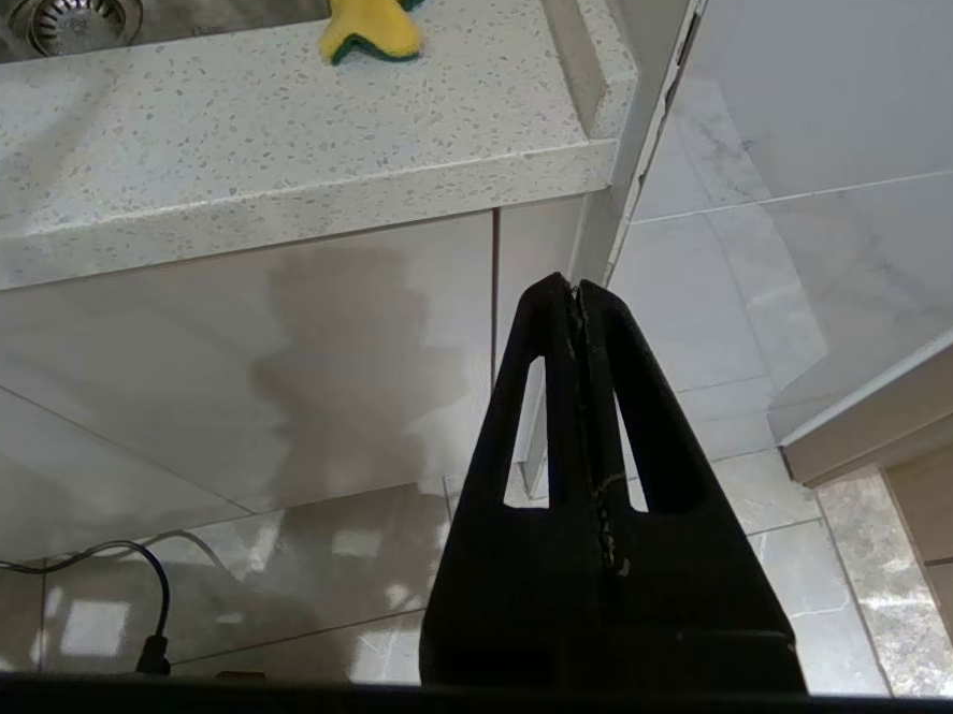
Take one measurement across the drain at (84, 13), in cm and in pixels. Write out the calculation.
Physical size ≈ 11.0 cm
Opposite edges: (13, 25), (140, 5)
Size in the image = √((140 - 13)² + (25 - 5)²) = 129 px
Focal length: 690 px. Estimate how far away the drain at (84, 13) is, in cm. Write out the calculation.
Distance from the camera = focal length · physical size / size in the image = 690 · 11.0 / 129 = 58.8 cm
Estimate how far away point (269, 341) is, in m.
0.472
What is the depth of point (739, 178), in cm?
32.8
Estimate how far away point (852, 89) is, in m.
0.280
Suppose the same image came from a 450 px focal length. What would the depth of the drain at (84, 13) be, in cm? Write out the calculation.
Distance from the camera = focal length · physical size / size in the image = 450 · 11.0 / 129 = 38.4 cm
